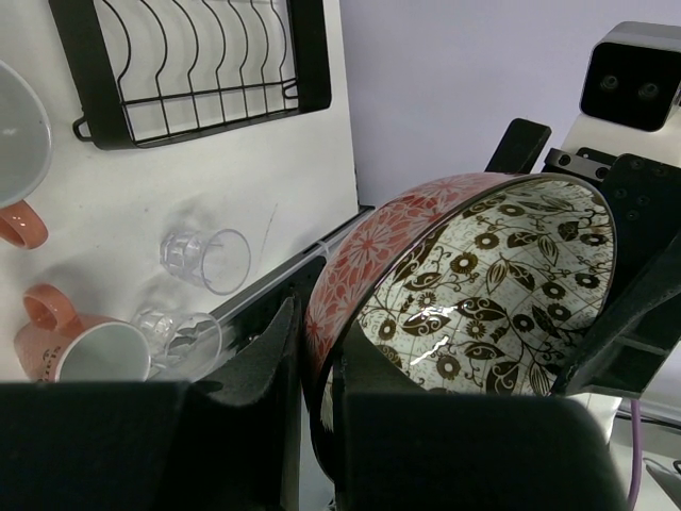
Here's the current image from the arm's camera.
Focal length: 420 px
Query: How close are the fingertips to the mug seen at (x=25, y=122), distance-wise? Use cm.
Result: 20.4
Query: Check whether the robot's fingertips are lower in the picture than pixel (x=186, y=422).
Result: no
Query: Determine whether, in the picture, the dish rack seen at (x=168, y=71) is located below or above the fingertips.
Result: above
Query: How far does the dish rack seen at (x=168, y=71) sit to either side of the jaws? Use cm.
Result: 15.7 to the left
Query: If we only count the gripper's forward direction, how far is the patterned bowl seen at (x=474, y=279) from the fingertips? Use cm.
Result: 2.2
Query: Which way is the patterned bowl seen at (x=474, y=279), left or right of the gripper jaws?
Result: right
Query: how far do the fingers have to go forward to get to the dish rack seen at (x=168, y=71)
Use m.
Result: 0.296
